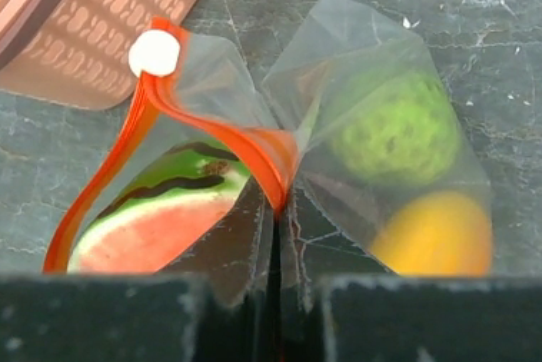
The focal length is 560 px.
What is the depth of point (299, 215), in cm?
10.5
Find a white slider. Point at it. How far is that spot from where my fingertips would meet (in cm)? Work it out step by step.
Where the fingertips would meet: pixel (277, 171), depth ~ 14.9 cm
White slider: pixel (156, 49), depth ~ 18.2 cm
Forward = object depth - fingertip depth = 18.2 - 14.9 = 3.3 cm
Right of the fingertips ~ -4.0 cm
Down from the fingertips ~ -3.6 cm
Distance = sqrt(forward**2 + right**2 + down**2) = sqrt(3.3**2 + (-4.0)**2 + (-3.6)**2) = 6.3 cm
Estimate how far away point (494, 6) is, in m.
0.378
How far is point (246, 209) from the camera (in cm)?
10.9
